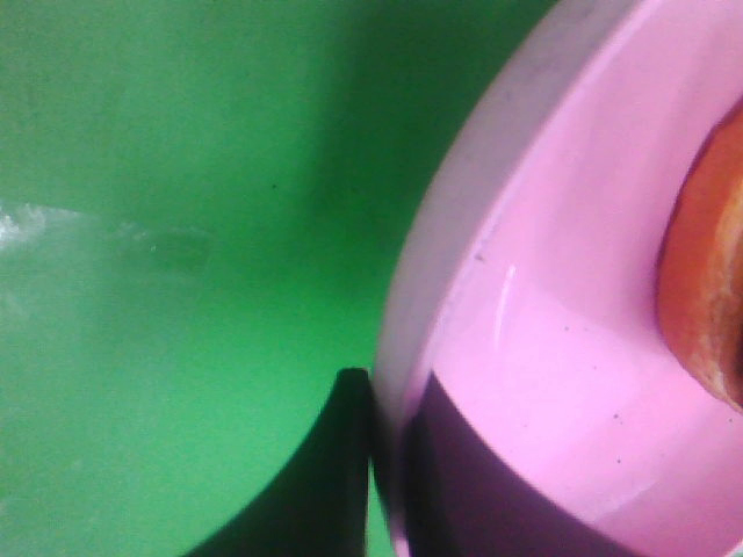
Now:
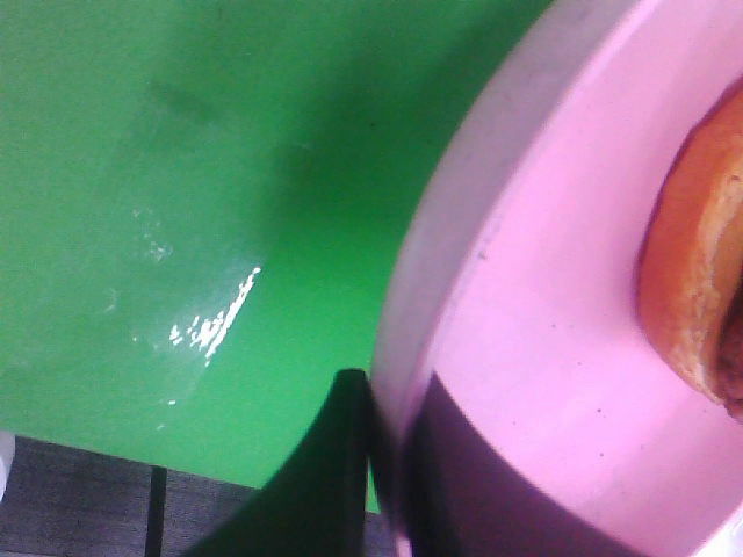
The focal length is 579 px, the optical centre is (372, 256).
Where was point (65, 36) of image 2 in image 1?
out of view
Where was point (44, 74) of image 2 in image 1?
out of view
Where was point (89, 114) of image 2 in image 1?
out of view
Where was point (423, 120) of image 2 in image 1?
[333, 155]
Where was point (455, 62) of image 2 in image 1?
[362, 72]
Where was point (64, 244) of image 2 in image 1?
out of view
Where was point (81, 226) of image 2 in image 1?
out of view
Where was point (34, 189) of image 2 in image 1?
out of view
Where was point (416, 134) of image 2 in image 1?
[327, 174]
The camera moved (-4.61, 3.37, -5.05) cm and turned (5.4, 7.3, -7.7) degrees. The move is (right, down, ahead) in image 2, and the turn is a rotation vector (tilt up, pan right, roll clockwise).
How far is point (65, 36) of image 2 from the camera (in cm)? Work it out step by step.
In image 1: out of view, so can't triangulate
Estimated depth: about 16.0 cm
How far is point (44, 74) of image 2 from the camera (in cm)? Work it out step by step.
In image 1: out of view, so can't triangulate
Estimated depth: about 16.2 cm
